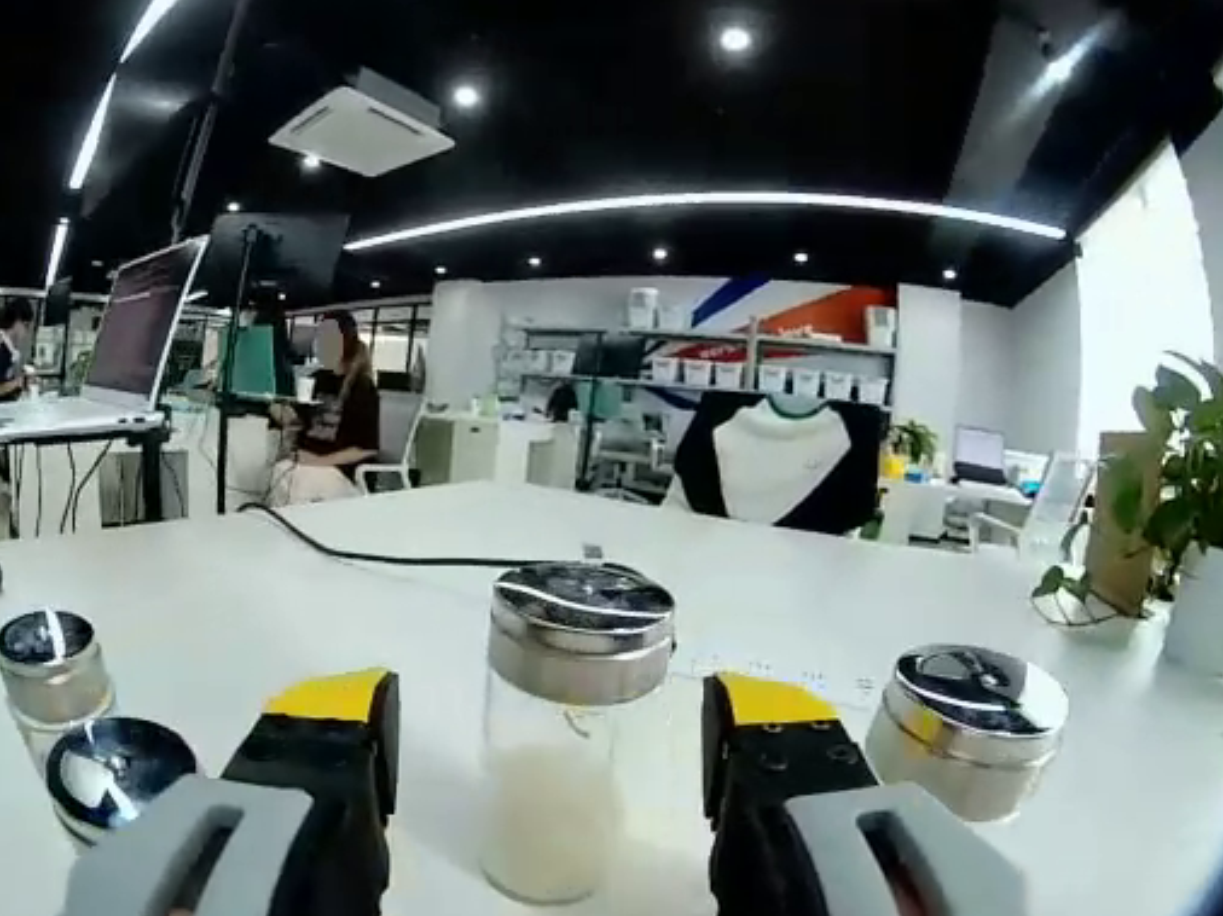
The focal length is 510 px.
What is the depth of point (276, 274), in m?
1.590
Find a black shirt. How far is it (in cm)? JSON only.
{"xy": [344, 424], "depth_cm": 205.3}
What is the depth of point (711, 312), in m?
4.991
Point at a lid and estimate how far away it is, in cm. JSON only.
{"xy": [581, 629], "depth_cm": 11.9}
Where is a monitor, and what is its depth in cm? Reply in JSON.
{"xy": [151, 291], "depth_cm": 53.5}
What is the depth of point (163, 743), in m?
0.080
